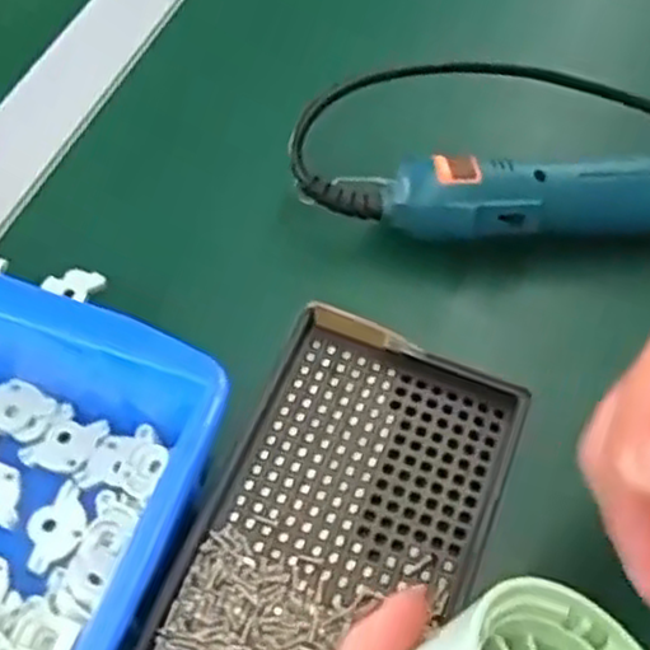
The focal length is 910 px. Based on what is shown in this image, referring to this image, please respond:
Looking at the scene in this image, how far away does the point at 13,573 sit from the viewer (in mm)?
304

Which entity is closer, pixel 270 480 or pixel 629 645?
pixel 629 645

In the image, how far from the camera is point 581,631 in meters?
0.213

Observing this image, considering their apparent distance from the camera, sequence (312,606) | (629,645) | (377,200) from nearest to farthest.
(629,645) → (312,606) → (377,200)

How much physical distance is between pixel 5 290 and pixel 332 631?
15.3 cm

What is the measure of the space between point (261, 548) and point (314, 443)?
42 millimetres

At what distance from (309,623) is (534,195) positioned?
18.9cm

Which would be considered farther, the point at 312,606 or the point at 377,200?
the point at 377,200

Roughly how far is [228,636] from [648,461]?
0.143 meters

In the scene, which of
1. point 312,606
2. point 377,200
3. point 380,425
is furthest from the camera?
point 377,200

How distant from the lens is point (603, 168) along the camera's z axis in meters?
0.369

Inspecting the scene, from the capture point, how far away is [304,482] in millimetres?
319

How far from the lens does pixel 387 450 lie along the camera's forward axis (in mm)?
327

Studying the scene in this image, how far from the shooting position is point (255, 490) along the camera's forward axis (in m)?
0.316

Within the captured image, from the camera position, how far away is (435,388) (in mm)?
341

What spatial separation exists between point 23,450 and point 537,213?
0.216 meters

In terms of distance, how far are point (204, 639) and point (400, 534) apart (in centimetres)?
7.3

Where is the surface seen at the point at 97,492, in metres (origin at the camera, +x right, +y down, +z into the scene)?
(-0.079, 0.058, 0.320)

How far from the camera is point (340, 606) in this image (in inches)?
11.71

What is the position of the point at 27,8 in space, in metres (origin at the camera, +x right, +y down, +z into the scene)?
(-0.343, -0.365, 1.041)

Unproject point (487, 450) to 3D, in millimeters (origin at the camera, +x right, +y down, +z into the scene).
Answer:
(59, 45, 329)

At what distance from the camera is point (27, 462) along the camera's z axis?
1.066 feet

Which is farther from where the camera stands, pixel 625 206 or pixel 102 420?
pixel 625 206
